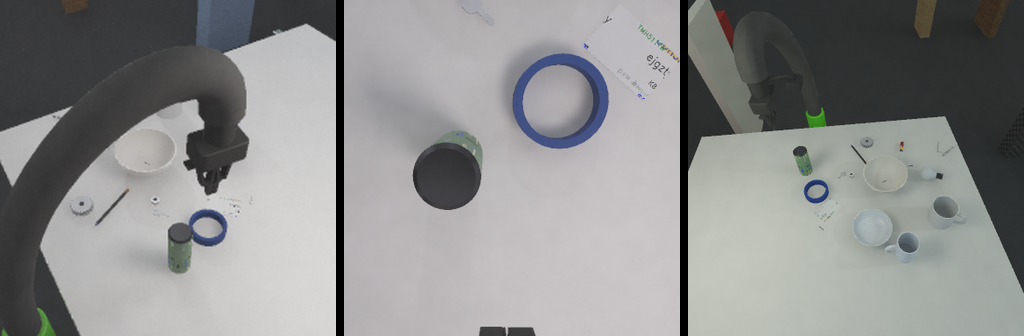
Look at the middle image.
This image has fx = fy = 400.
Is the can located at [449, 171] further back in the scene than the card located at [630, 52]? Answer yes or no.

no

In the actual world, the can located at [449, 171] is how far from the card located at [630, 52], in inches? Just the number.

9.5

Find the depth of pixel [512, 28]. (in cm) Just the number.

41.8

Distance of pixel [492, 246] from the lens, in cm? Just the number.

45.5

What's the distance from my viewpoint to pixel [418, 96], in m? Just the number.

0.422

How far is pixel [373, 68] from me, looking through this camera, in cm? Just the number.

41.5

